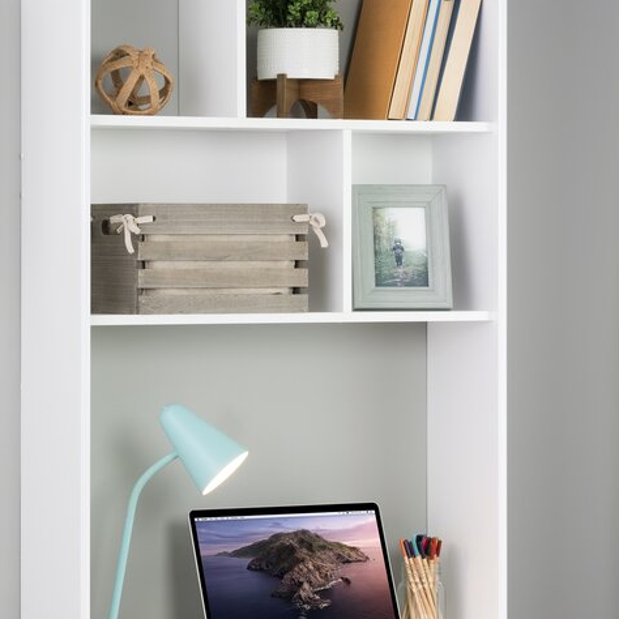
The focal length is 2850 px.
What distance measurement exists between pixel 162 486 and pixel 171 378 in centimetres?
18

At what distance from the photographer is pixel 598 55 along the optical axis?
506 cm

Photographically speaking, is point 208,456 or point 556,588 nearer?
point 208,456

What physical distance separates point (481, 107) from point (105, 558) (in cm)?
95

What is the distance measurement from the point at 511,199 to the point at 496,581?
725mm

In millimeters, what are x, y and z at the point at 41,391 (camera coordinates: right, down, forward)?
(-415, 126, 4402)

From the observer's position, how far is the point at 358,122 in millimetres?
4471

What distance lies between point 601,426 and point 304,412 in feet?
1.96

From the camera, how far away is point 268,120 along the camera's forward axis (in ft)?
14.4

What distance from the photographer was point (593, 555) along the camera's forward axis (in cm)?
508

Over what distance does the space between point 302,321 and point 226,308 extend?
14 cm

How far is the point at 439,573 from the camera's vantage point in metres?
4.71

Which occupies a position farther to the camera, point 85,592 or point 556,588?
point 556,588

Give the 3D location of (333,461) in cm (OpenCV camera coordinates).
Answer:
(4, 26, 483)

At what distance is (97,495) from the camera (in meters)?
4.58

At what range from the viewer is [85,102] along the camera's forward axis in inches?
165

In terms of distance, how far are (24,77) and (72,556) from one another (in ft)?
2.55

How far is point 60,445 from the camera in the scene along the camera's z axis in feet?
14.1

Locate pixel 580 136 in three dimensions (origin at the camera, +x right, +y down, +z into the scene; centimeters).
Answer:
(48, -31, 506)

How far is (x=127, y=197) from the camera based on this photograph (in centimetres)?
460
